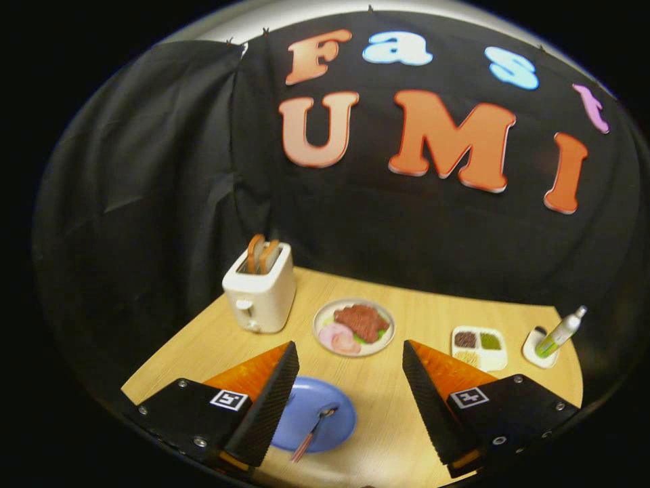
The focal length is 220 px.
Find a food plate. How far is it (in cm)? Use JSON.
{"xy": [353, 327], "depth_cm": 47.0}
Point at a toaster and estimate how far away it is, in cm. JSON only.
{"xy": [258, 291], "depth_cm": 37.8}
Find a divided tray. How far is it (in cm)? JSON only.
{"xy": [481, 346], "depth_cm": 40.5}
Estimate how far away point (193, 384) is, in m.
0.064
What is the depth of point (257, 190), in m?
0.900
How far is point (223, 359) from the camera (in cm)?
36.0
